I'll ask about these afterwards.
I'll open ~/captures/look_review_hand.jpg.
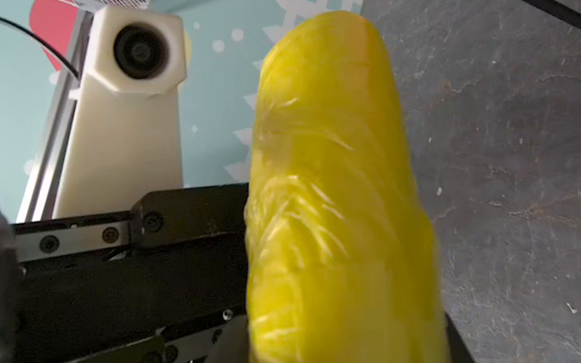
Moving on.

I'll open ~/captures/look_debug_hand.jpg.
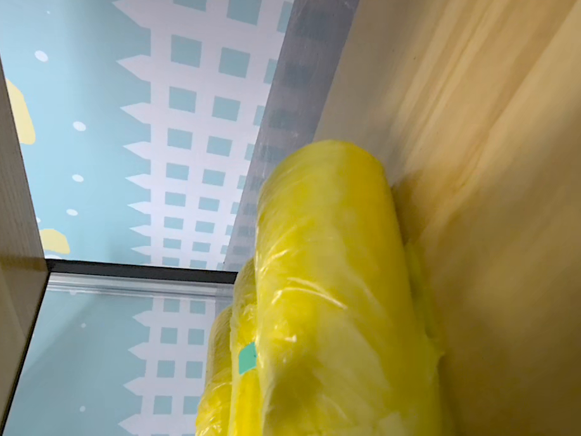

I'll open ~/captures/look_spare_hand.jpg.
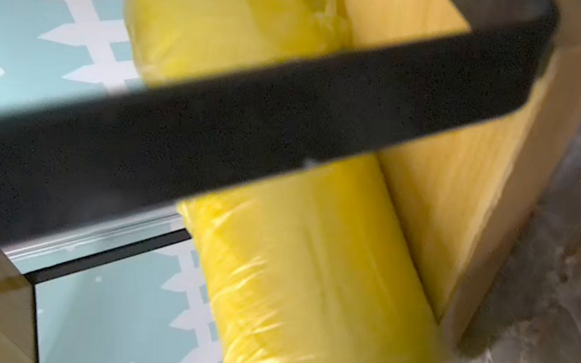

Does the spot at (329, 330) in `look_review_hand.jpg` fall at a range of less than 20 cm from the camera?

yes

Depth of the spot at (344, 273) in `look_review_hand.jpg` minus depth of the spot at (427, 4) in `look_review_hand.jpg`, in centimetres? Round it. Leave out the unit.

-42

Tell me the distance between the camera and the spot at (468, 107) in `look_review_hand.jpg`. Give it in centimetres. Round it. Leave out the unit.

40

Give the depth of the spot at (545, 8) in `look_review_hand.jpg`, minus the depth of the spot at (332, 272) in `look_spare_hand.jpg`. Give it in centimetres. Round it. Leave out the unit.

15

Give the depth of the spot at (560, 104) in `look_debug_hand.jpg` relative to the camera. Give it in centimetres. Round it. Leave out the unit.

9

